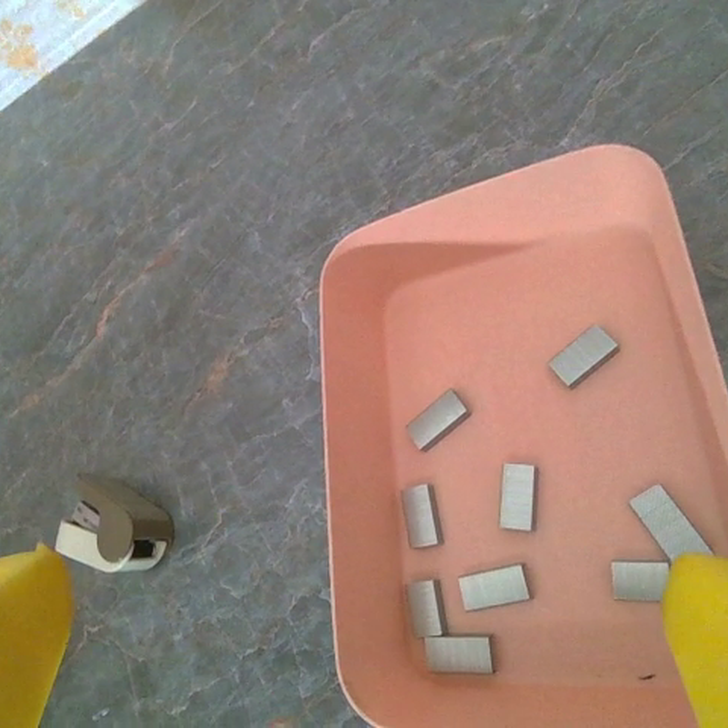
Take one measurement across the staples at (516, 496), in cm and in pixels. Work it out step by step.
Actual span ≈ 2.4 cm
Opposite edges: (515, 529), (519, 464)
Span in the image = √((519 - 515)² + (529 - 464)²) = 65 px
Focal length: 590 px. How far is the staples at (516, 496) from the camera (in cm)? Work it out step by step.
Distance from the camera = focal length × actual span / span in the image = 590 × 2.4 / 65 = 21.8 cm
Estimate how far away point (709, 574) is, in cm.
8.3
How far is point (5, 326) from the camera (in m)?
0.439
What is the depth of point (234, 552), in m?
0.282
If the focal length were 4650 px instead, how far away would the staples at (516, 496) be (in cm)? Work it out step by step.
Distance from the camera = focal length × actual span / span in the image = 4650 × 2.4 / 65 = 171.7 cm
